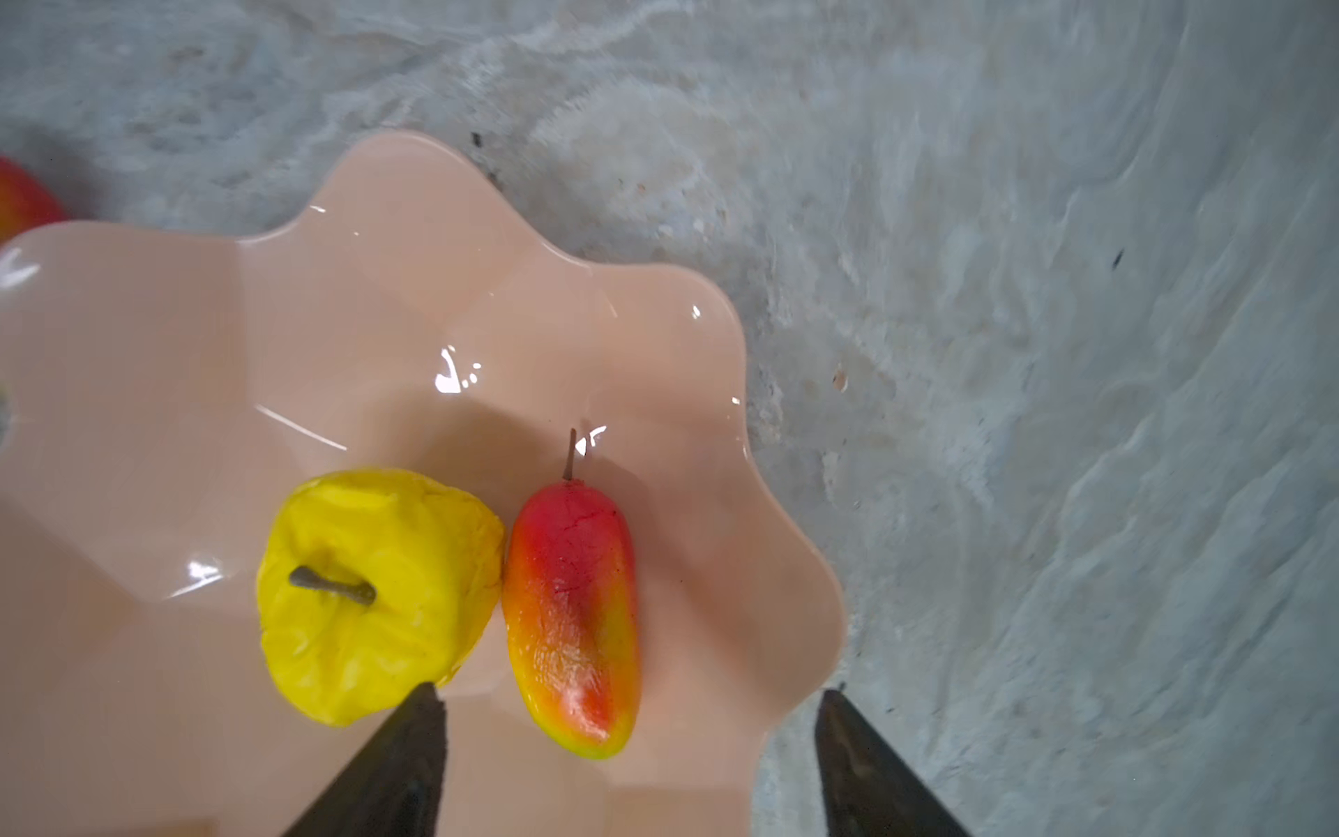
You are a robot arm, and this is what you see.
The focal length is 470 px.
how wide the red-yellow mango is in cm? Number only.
4.4
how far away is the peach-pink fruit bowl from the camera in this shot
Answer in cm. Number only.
16.7
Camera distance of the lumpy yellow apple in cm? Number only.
12.9
